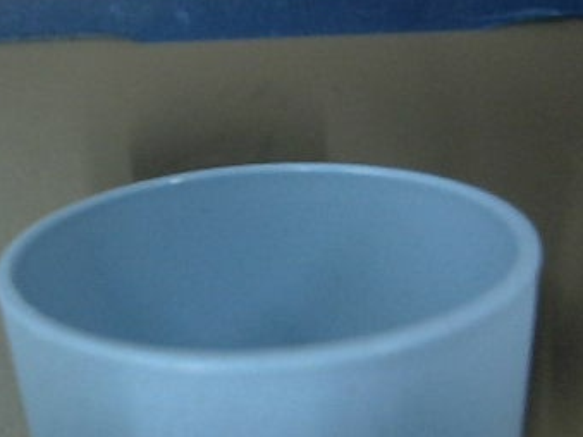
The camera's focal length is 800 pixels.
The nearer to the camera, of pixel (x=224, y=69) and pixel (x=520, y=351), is pixel (x=520, y=351).
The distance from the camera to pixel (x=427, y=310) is 0.14 metres.
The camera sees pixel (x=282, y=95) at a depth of 0.15 metres.
